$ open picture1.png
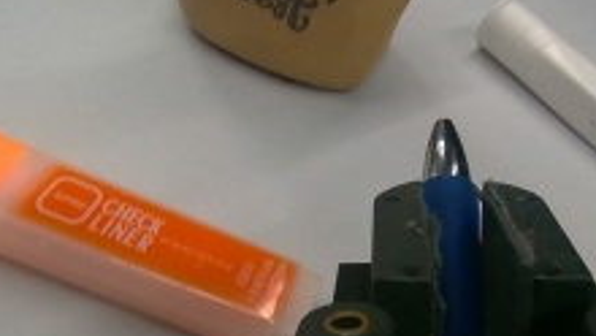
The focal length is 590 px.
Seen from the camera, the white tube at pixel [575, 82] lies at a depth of twenty-three centimetres.
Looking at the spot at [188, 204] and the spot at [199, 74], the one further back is the spot at [199, 74].
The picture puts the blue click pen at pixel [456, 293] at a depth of nine centimetres.
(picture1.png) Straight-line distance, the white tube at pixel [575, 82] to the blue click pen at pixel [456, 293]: seventeen centimetres.
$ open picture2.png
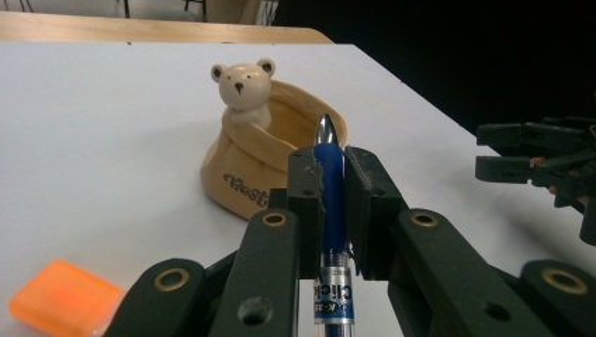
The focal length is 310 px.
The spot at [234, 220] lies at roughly twenty-one centimetres from the camera.
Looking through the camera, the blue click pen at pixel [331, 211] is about nine centimetres away.
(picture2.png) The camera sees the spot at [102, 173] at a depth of twenty centimetres.
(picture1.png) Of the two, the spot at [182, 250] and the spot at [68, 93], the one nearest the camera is the spot at [182, 250].
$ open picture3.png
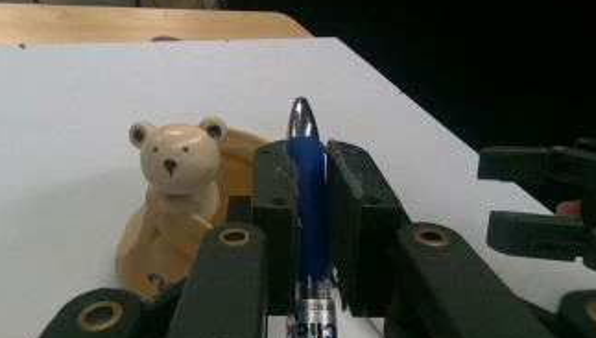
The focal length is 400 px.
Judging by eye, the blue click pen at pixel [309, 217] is nine centimetres from the camera.
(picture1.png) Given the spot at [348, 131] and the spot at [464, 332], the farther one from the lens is the spot at [348, 131].
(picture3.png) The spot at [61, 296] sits eighteen centimetres from the camera.
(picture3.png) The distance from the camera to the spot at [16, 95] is twenty-five centimetres.
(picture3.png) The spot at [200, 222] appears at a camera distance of fourteen centimetres.
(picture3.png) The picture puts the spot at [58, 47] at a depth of thirty centimetres.
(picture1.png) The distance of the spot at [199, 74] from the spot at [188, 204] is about six centimetres.
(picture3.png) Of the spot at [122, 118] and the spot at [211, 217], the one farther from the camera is the spot at [122, 118].
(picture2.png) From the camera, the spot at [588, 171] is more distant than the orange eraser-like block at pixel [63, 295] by ten centimetres.
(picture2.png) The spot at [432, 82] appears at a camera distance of one hundred nine centimetres.
